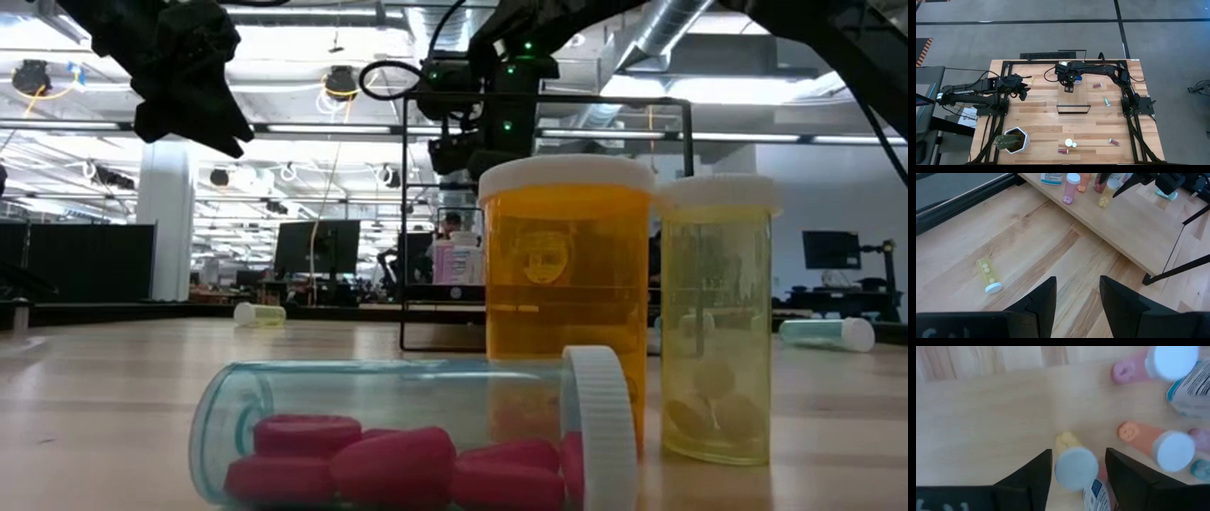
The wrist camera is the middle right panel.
<question>How far apart are the fingertips and the yellow bottle at [989, 276]? Round it. Reply in plain English.</question>
<answer>Distance from the fingertips to the yellow bottle at [989, 276]: 22 centimeters.</answer>
